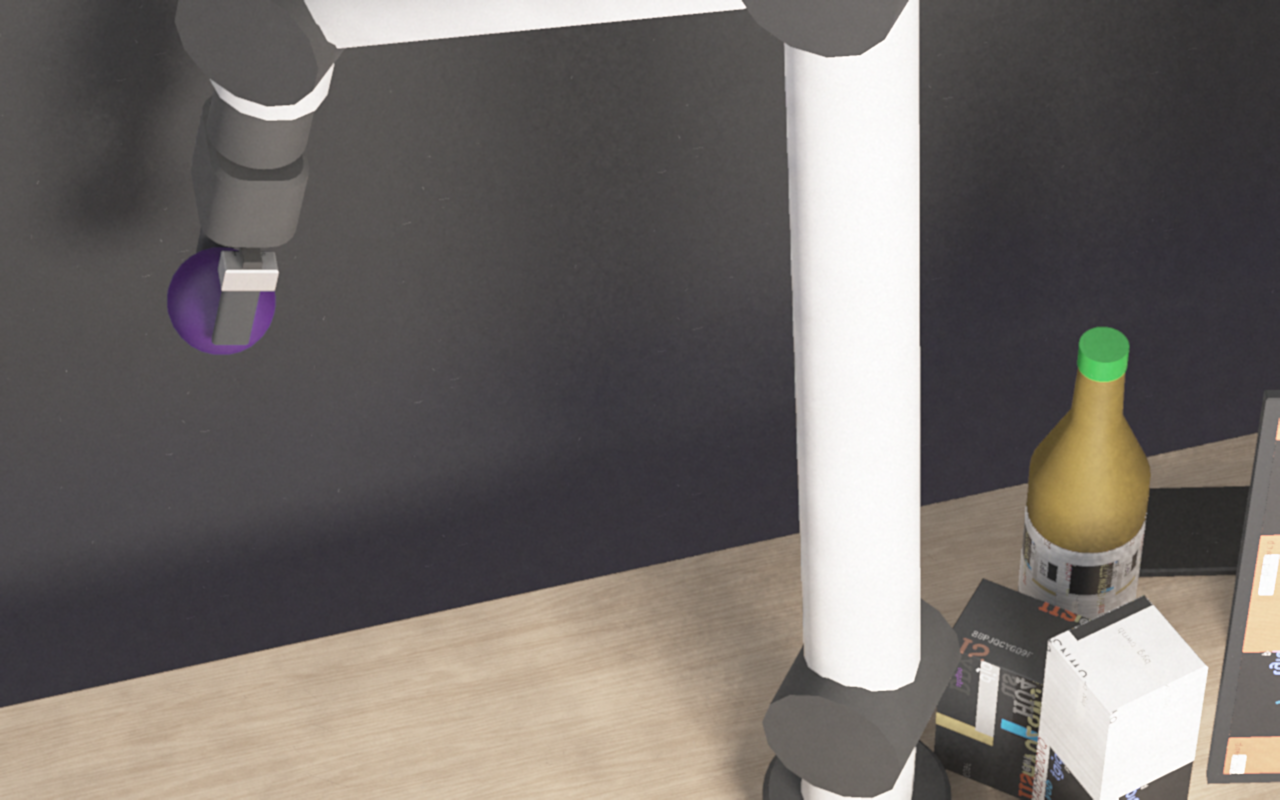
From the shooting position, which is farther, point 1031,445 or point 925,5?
point 1031,445

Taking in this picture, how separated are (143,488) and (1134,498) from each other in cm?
70.1

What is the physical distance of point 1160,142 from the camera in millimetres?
2952

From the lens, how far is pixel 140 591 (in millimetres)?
2995

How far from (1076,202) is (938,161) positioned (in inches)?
4.93

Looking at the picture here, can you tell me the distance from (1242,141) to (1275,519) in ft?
1.99

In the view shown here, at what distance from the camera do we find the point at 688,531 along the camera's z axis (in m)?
3.12

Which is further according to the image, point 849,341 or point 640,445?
point 640,445

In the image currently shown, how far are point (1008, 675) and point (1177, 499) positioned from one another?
29.8 centimetres

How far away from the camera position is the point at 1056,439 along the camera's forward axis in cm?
264.8

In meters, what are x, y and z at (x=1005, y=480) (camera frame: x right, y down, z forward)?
(0.273, 0.060, 3.174)

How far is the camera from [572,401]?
2977mm

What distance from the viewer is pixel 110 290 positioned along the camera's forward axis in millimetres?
2773

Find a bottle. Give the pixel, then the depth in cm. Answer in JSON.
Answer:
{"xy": [1087, 492], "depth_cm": 264.2}

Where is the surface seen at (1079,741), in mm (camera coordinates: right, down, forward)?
(267, 208, 2586)

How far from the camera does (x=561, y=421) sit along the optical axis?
2.99 meters

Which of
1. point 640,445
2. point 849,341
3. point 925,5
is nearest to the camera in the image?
point 849,341

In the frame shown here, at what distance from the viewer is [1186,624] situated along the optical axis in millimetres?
2829
